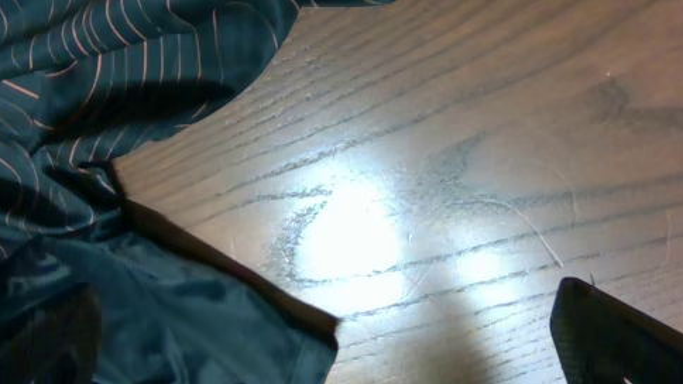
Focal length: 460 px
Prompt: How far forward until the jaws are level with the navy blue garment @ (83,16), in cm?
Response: 13.3 cm

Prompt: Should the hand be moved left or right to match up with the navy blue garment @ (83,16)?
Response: left

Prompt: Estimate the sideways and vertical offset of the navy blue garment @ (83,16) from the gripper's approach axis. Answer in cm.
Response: left 10.6 cm, then up 4.2 cm

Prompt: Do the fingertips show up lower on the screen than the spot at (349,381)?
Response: no

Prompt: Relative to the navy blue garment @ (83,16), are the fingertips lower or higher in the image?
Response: lower

